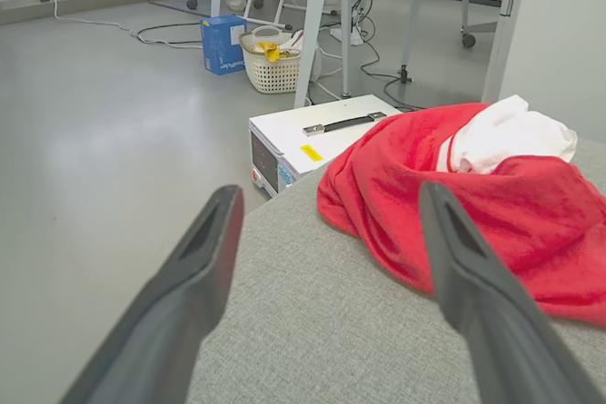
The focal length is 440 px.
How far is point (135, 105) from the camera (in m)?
1.400
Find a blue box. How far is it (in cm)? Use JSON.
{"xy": [223, 27], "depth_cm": 151.1}
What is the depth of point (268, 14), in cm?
226.8
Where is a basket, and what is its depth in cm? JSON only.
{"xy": [272, 75], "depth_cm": 138.5}
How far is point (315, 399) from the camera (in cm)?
21.8
